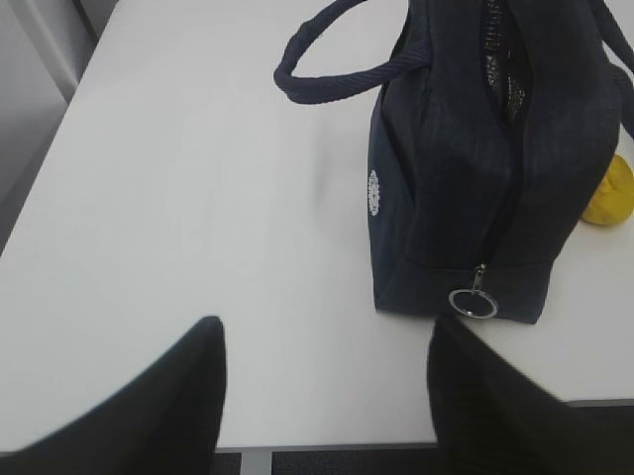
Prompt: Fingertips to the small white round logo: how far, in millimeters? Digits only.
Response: 244

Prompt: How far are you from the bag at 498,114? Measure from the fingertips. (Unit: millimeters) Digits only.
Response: 166

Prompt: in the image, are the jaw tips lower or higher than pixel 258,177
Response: lower

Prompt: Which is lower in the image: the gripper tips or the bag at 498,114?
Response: the gripper tips

